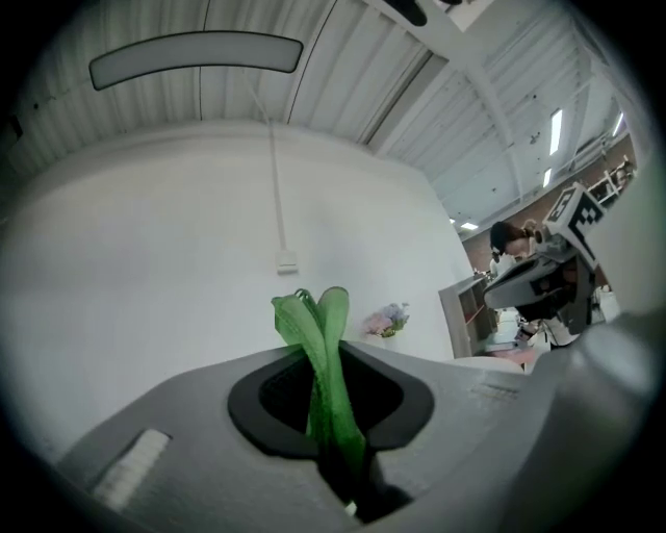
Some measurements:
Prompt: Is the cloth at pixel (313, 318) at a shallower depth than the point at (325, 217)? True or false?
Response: True.

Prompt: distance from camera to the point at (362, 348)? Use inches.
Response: The point at (362, 348) sits about 3.7 inches away.

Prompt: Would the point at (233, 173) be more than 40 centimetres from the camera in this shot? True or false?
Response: True.

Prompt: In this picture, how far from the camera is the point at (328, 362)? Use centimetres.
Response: It's roughly 9.0 centimetres from the lens.

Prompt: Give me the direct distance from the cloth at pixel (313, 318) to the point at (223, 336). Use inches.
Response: Best guess: 21.8 inches.

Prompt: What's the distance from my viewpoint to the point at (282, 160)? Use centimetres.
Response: Maybe 86.8 centimetres.

